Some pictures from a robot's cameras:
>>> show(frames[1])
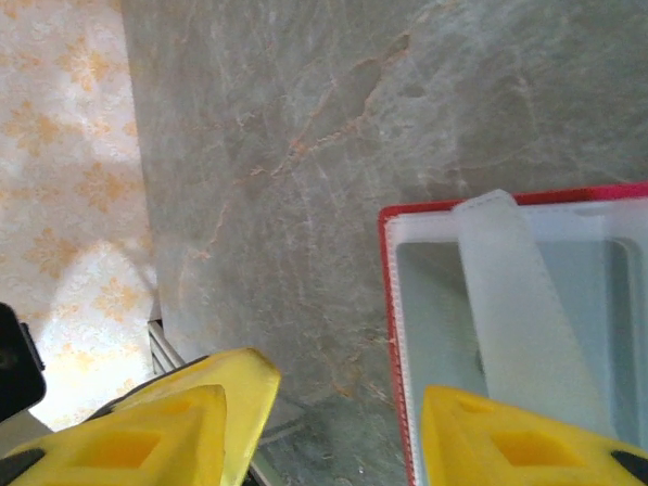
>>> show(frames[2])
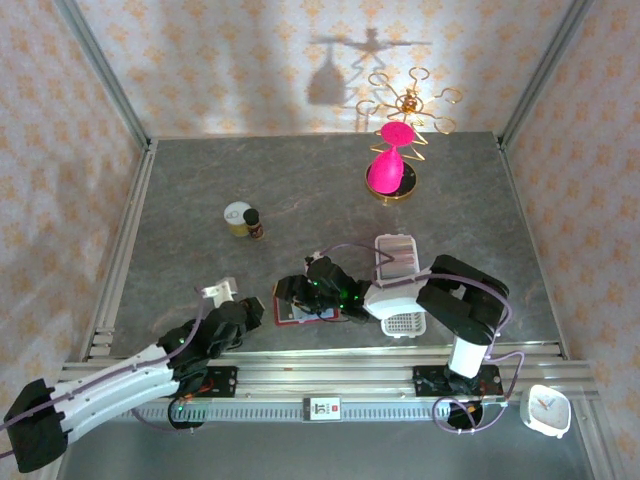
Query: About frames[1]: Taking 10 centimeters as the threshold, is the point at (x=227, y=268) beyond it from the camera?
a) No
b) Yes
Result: b)
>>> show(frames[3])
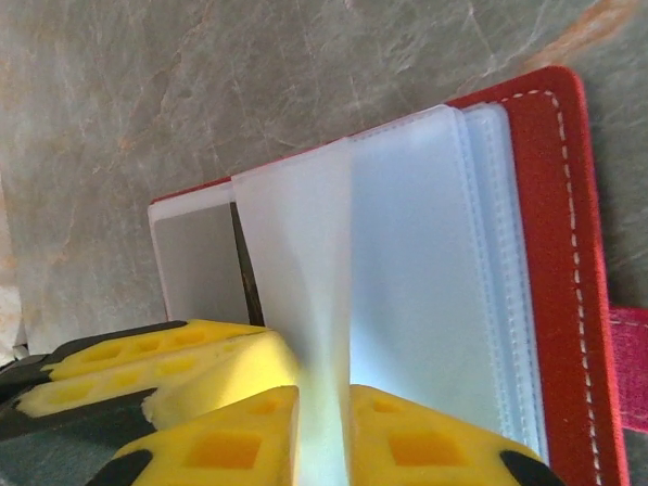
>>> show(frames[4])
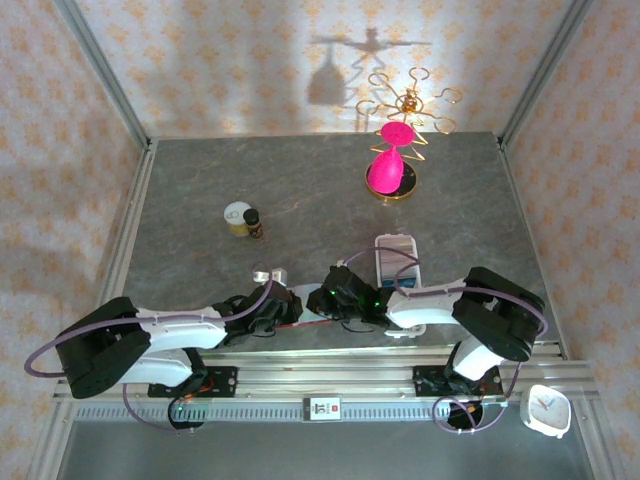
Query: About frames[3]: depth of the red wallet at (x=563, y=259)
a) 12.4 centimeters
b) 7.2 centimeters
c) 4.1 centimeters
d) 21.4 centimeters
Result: b)
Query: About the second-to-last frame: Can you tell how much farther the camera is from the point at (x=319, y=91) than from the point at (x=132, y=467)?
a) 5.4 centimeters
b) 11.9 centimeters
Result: a)
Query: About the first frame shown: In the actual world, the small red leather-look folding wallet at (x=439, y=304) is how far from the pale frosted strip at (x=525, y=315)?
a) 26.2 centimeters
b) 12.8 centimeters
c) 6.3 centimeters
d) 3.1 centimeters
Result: d)
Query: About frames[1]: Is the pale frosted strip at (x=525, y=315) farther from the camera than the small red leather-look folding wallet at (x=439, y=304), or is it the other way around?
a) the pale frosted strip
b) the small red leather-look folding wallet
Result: b)
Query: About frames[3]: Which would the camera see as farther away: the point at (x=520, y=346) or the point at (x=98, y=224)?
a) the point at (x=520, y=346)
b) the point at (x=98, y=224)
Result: b)
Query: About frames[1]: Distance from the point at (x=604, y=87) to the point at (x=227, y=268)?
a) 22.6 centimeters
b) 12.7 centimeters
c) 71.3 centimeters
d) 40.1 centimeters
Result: a)
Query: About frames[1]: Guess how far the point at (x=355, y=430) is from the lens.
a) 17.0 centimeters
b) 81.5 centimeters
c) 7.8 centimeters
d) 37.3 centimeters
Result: a)
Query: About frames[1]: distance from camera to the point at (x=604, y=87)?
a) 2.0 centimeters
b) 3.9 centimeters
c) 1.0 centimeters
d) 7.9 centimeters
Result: d)
